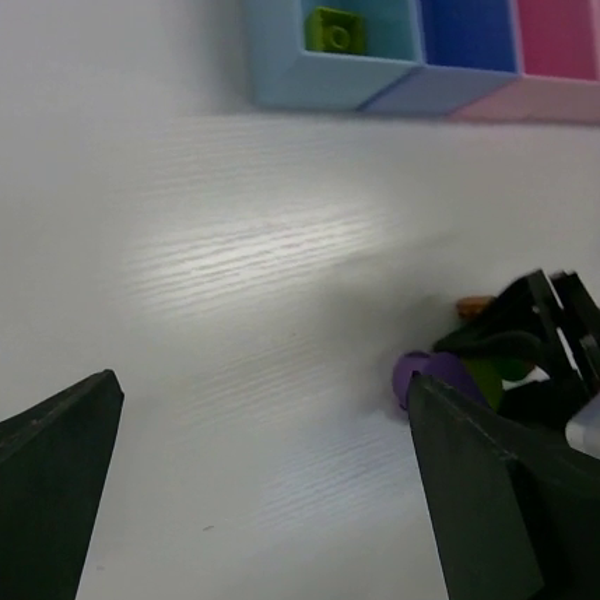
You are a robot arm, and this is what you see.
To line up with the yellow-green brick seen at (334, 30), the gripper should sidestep right.
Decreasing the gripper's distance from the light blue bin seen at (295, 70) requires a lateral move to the right.
